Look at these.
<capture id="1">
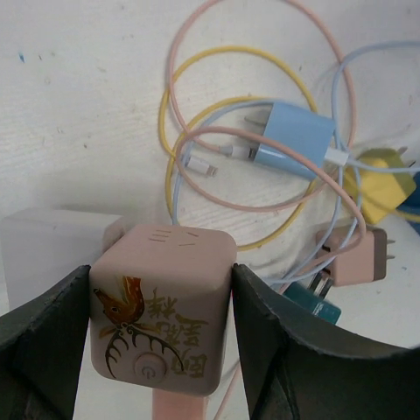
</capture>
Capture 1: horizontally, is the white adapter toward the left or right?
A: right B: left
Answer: B
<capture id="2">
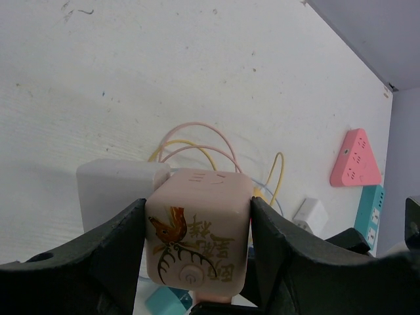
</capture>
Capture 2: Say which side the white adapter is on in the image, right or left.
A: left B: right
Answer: B
